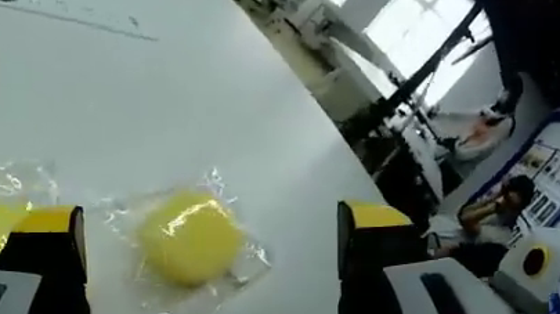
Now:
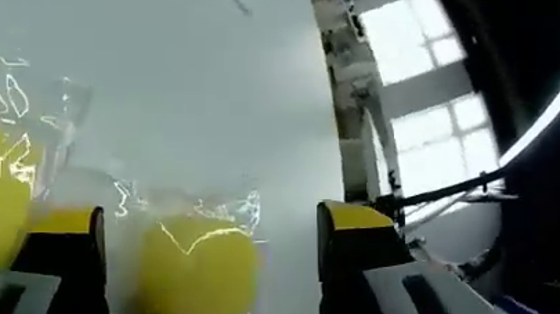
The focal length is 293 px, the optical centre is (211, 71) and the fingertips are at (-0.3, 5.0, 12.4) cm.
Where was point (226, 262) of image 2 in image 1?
[203, 227]
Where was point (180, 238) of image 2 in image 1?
[163, 224]
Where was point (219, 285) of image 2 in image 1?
[206, 246]
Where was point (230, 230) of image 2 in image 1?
[201, 205]
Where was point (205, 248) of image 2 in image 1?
[184, 225]
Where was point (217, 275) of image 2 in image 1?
[201, 239]
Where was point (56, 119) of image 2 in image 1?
[41, 185]
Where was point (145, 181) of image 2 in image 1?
[123, 195]
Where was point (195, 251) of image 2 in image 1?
[176, 230]
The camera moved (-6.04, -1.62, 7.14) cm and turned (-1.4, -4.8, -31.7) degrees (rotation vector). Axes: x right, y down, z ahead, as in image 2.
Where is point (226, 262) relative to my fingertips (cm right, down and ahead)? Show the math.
In image 1: (203, 227)
Lens distortion: too large to triangulate
Depth by eye ≈ 14.2 cm
Right of the camera ≈ 0.8 cm
Down from the camera ≈ 10.9 cm
From the fingertips = (right, down, depth) − fingertips = (0.8, 10.9, 14.2) − (-0.3, 5.0, 12.4) = (1.1, 5.9, 1.8) cm
Would closing now pinch that exact spot? no
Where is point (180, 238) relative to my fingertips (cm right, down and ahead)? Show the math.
In image 1: (163, 224)
Lens distortion: too large to triangulate
Depth by eye ≈ 13.1 cm
Right of the camera ≈ -1.6 cm
Down from the camera ≈ 8.5 cm
From the fingertips = (right, down, depth) − fingertips = (-1.6, 8.5, 13.1) − (-0.3, 5.0, 12.4) = (-1.3, 3.5, 0.7) cm
Would closing now pinch that exact spot? no
